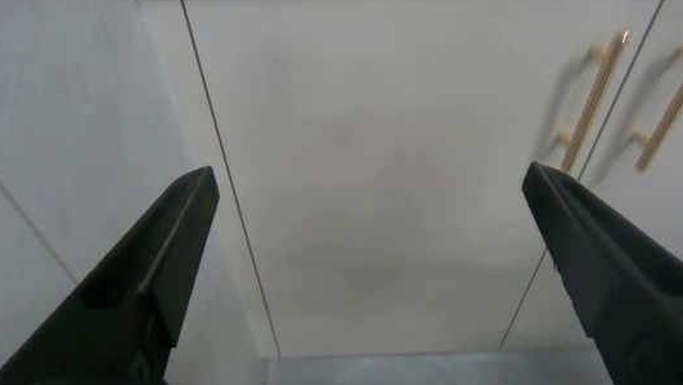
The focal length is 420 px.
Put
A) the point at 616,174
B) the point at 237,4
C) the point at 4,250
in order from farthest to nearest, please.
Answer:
the point at 616,174
the point at 237,4
the point at 4,250

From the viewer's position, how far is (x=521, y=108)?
1.293 feet

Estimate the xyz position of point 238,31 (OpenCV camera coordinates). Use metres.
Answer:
(-0.080, -0.126, 0.326)

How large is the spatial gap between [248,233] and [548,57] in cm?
36.1

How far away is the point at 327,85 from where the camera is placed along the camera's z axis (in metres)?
0.364

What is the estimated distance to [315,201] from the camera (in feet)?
1.525

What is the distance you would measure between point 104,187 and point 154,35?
5.29 inches

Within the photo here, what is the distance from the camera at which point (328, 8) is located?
1.044ft

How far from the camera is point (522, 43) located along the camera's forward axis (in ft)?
1.139

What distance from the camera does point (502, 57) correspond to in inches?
13.96

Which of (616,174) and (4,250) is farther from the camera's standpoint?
(616,174)

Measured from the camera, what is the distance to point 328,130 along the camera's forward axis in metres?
0.399

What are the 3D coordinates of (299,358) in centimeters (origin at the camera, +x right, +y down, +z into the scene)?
(-8.6, 33.6, 84.2)

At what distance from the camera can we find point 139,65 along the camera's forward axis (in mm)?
300

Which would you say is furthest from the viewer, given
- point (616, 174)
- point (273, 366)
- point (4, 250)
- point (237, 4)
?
point (273, 366)

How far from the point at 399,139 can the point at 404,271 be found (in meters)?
0.230

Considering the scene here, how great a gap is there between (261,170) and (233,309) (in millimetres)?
243

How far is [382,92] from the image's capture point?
37.2cm

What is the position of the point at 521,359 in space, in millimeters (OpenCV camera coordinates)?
(364, 338, 835)

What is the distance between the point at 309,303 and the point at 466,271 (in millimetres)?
232

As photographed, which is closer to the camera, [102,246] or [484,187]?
[102,246]

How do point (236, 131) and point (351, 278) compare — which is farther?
point (351, 278)

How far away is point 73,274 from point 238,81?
0.195 meters
